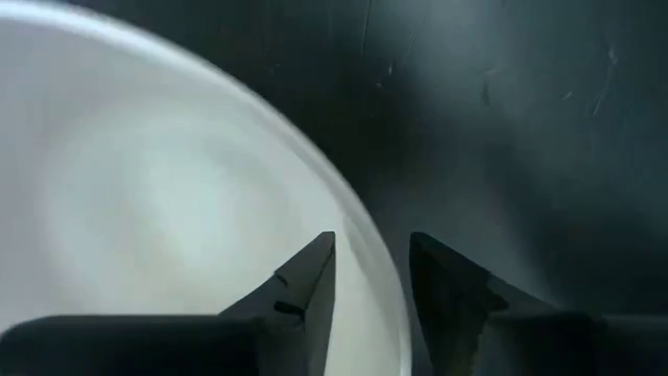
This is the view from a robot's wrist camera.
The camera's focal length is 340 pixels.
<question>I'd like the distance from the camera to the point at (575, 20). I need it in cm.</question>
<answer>Roughly 12.4 cm.</answer>
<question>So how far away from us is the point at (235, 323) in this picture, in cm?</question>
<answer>I'd estimate 3.5 cm.</answer>
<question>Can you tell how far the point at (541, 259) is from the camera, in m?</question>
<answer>It's roughly 0.156 m from the lens.</answer>
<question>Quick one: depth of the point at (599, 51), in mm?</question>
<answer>Around 126 mm.</answer>
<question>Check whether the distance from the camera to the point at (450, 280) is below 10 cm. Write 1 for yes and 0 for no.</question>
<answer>1</answer>
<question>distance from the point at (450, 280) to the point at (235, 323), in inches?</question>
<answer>The distance is about 2.1 in.</answer>
